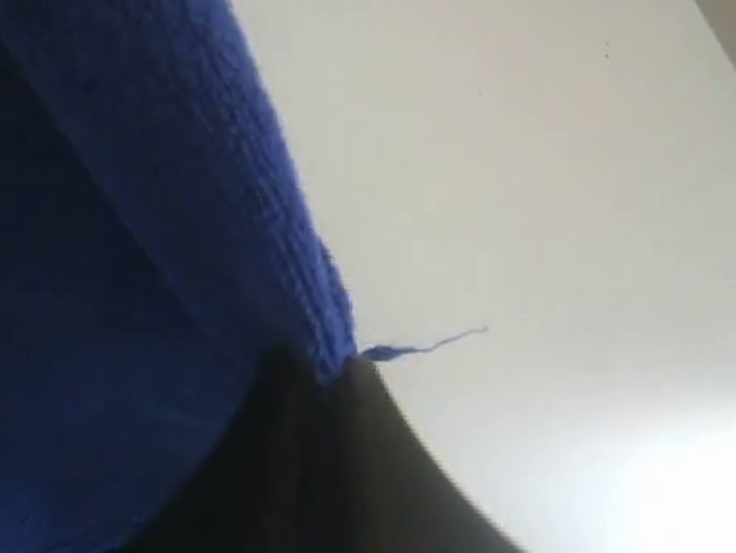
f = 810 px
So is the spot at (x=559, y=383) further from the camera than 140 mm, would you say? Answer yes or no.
yes

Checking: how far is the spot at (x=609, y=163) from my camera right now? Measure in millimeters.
339

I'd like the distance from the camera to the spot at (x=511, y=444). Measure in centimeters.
26.8

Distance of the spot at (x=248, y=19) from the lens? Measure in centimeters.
24.3

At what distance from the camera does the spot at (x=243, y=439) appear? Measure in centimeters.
9.2

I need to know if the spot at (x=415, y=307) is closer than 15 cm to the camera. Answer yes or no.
no

